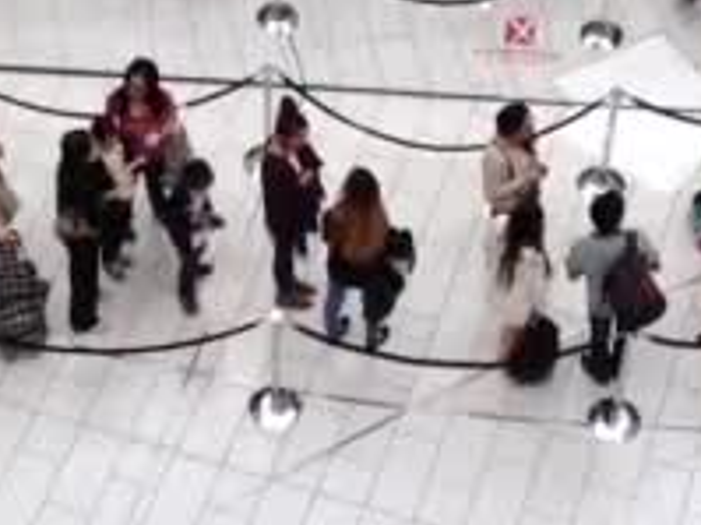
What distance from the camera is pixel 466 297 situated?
36.6 feet

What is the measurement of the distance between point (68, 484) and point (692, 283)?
11.8 ft

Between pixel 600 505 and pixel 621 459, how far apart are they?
1.05ft

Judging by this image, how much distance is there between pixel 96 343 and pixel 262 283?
0.97 meters

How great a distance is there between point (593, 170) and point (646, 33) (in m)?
1.35

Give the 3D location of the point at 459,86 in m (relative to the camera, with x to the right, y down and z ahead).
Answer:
(0.66, -1.06, 12.46)

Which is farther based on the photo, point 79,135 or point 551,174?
point 551,174

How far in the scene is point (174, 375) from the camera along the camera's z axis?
10692mm

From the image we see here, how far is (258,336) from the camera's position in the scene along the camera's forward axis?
1086 cm

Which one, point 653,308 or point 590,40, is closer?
point 653,308

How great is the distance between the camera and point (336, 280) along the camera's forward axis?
10250 mm

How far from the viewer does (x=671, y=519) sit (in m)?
10.2

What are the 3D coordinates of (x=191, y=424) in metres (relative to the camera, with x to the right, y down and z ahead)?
(-0.80, 0.82, 10.46)

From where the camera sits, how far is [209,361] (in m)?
10.8

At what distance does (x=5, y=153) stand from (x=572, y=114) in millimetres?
3302

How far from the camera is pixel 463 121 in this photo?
12266 millimetres

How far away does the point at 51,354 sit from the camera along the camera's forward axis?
423 inches

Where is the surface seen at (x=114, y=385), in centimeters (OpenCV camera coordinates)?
(-121, 63, 1062)

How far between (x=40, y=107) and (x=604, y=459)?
13.0 feet

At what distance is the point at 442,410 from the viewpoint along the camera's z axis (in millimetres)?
10585

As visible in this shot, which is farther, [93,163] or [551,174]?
[551,174]
